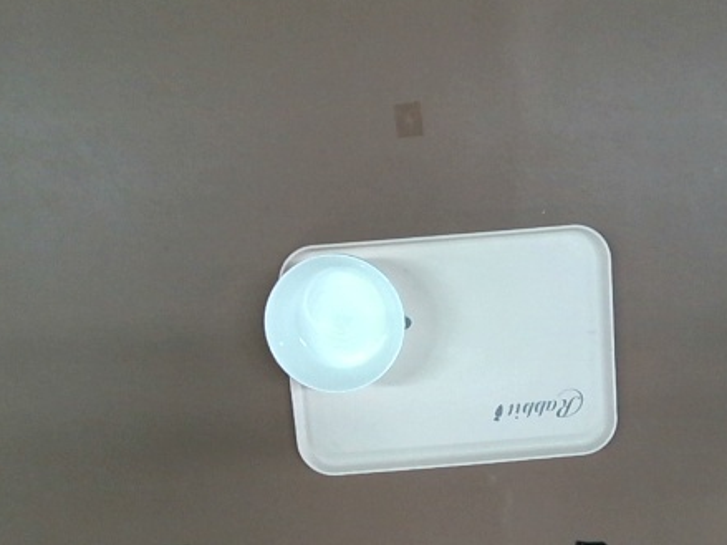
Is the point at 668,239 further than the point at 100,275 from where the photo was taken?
No

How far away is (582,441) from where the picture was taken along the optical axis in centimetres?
59.5

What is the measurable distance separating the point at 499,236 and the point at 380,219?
4.38 inches

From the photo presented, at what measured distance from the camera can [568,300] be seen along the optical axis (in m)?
0.588

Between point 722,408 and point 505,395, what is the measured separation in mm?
214

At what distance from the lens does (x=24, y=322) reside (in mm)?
633

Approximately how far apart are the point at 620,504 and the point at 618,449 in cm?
5.7

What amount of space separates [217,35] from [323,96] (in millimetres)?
107

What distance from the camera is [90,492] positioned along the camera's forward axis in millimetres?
642

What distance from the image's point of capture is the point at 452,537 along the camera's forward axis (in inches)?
24.23

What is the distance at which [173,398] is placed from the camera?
2.059 ft

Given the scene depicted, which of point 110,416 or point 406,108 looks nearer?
point 406,108

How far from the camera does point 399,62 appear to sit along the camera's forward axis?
58.6 centimetres

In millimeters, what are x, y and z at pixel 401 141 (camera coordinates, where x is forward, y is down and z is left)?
(591, -118, -36)

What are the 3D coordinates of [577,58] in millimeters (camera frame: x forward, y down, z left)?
(573, -192, -193)

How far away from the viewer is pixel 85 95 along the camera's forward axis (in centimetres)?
61.2

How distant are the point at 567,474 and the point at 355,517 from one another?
0.213 metres

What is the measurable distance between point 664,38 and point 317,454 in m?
0.503

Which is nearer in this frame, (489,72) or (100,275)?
(489,72)

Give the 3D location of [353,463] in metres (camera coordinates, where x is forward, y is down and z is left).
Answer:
(0.617, 0.185, 0.009)

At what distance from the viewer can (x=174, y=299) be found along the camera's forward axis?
620mm
